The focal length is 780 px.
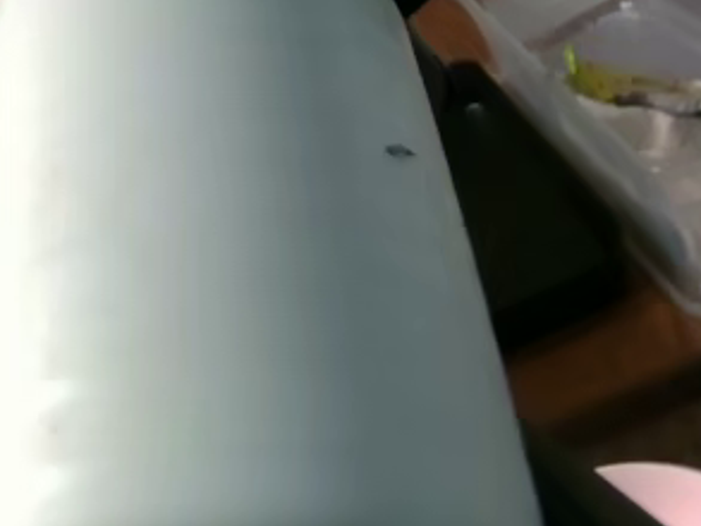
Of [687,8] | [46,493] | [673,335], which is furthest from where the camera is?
[687,8]

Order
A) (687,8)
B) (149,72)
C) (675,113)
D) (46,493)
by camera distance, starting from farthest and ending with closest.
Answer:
1. (687,8)
2. (675,113)
3. (149,72)
4. (46,493)

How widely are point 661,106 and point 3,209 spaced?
20.09 inches

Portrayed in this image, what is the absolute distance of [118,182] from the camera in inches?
2.80

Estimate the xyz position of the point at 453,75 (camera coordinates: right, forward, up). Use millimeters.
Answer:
(86, 685, 162)

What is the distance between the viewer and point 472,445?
7.1 centimetres

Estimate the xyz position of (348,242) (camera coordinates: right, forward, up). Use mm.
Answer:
(-1, 74, 2)

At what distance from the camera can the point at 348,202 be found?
77 millimetres

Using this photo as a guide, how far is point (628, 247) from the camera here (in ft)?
1.60

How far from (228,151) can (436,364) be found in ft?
0.09

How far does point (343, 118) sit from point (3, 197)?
3.6 centimetres

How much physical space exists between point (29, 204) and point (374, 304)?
3.4cm

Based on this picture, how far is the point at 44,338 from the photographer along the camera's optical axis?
2.53 inches

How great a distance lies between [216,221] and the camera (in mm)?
70

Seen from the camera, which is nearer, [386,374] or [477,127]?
[386,374]

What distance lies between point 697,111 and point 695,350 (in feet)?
0.53

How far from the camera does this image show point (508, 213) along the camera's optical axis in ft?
1.82

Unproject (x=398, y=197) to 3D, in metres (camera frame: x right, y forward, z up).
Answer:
(0.005, 0.083, 0.007)

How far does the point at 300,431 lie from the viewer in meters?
0.06

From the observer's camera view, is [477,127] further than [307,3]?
Yes

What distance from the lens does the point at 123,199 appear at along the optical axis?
0.07 m

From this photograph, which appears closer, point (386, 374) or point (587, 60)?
point (386, 374)
